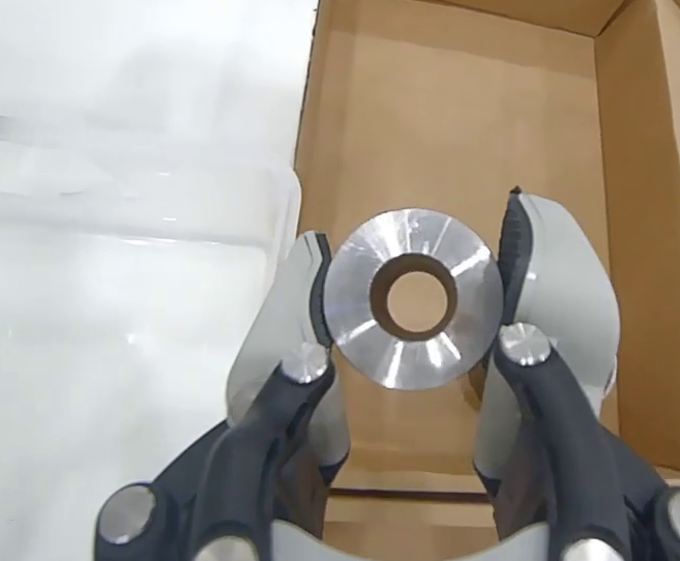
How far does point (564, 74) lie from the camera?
332 mm

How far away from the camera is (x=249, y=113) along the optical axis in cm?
31.7

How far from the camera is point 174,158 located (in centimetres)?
20.9

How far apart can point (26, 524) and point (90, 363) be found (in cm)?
7.8

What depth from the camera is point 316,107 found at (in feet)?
0.958

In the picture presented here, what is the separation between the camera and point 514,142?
1.043 feet

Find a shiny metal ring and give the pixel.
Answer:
[413, 299]

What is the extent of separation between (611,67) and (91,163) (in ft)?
1.078

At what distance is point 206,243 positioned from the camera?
0.969 ft

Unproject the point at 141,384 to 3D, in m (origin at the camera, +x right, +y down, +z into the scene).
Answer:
(-0.102, 0.053, 0.279)

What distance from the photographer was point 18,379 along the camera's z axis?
27.8 centimetres

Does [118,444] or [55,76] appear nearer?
[118,444]

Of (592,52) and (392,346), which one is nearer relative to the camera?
(392,346)

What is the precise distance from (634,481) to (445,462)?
210mm

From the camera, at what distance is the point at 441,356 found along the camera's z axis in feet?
0.353

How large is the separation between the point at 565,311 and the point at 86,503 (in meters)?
0.260

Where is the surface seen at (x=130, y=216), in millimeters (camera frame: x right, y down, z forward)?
(-109, -33, 279)

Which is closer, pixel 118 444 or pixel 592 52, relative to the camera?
pixel 118 444
